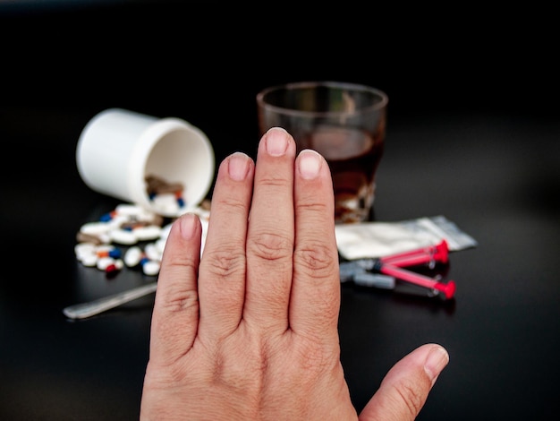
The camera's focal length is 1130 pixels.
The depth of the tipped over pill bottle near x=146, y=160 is 70.6cm.
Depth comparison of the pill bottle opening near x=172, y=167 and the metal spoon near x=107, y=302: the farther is the pill bottle opening.
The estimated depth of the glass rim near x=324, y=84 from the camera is 70.3cm.
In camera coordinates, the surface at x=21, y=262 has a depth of 64.9cm.
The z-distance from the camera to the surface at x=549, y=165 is 78.4cm.
